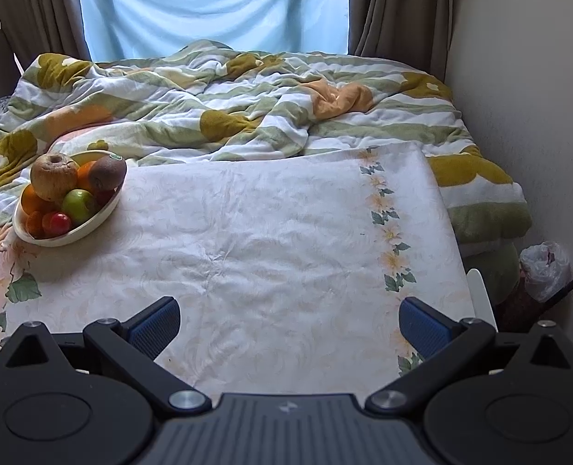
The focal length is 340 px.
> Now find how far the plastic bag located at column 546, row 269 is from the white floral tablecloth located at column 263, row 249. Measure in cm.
distance from the white floral tablecloth located at column 263, row 249 to the plastic bag located at column 546, row 269 is roughly 68.3 cm
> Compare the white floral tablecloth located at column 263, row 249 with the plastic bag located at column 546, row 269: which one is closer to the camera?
For the white floral tablecloth located at column 263, row 249 versus the plastic bag located at column 546, row 269, closer to the camera is the white floral tablecloth.
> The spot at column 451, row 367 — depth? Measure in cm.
The spot at column 451, row 367 has a depth from the camera of 6.7 cm.
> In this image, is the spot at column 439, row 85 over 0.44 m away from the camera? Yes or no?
yes
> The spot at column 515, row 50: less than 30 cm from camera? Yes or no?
no
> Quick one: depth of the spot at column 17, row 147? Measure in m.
Along the camera's viewing axis, the spot at column 17, row 147 is 0.823 m out.
